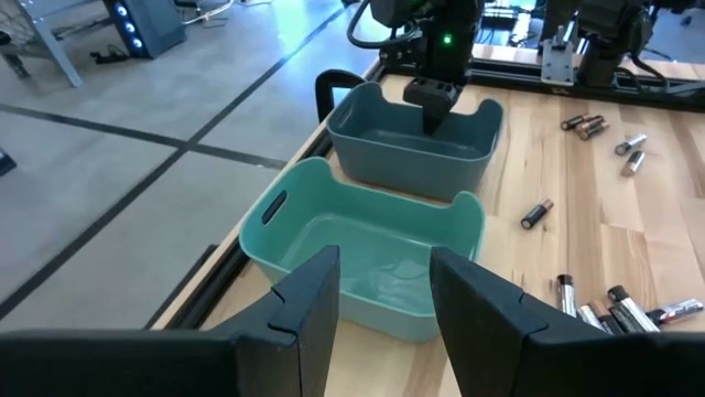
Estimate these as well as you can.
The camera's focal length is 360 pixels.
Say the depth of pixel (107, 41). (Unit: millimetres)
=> Approximately 3270 millimetres
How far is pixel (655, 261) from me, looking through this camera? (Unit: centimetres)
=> Approximately 36.5 centimetres
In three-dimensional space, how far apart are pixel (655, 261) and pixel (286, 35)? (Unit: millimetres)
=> Approximately 3338 millimetres
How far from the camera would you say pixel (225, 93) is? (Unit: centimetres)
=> Approximately 246.8 centimetres
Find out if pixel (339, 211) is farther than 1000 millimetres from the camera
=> No
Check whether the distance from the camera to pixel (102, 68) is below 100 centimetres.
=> No
